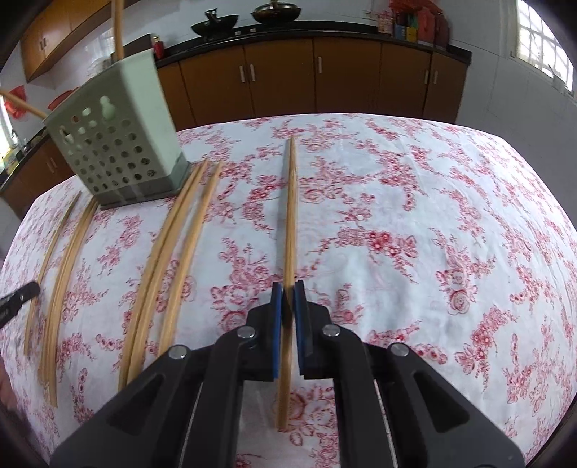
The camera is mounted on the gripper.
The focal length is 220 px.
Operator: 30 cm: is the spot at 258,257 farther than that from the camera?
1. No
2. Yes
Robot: 1.
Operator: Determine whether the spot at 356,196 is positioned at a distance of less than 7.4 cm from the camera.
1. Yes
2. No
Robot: 2.
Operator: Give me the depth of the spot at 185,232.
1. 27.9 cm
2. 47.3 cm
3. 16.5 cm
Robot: 3.
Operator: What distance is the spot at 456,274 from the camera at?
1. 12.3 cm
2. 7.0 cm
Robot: 1.
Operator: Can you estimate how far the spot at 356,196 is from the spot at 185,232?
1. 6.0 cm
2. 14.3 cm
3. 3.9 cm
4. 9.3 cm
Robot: 2.
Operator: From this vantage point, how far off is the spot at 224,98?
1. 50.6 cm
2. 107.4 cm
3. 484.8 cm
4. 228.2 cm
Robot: 2.
